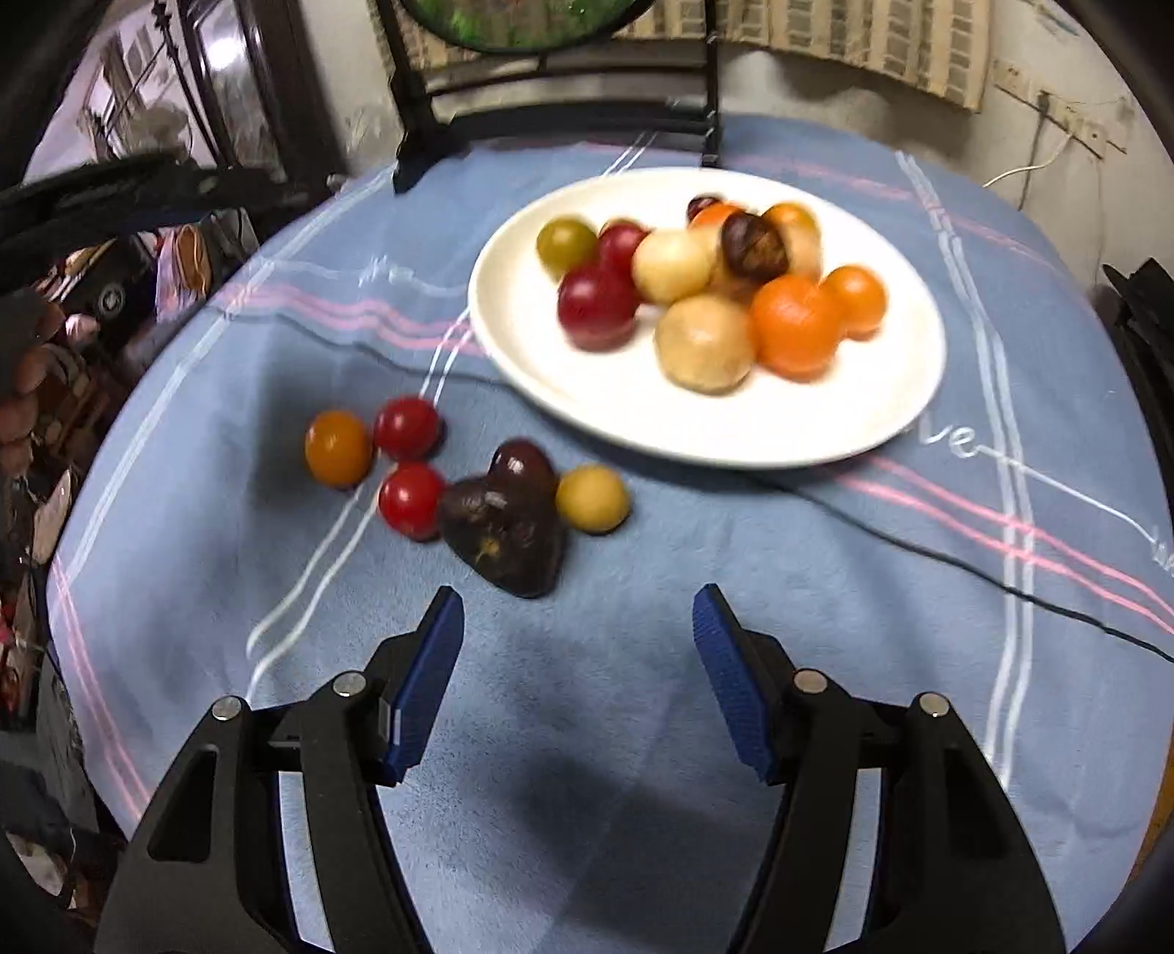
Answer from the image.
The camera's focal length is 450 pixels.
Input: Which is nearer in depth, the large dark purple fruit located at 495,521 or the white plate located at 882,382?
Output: The large dark purple fruit.
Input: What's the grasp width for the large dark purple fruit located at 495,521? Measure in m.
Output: 0.046 metres.
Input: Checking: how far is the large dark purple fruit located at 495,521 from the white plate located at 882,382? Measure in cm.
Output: 18.5 centimetres.
